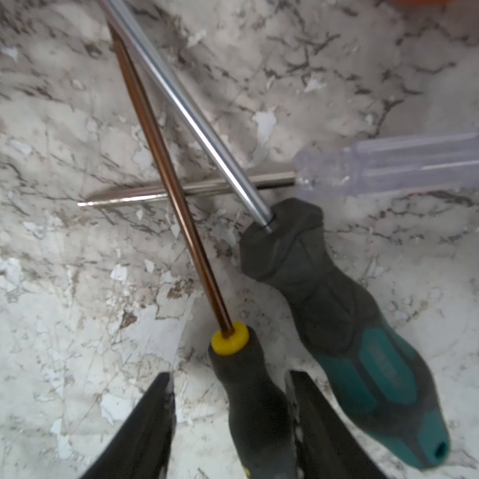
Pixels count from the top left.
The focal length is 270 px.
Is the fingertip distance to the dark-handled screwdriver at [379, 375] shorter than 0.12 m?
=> Yep
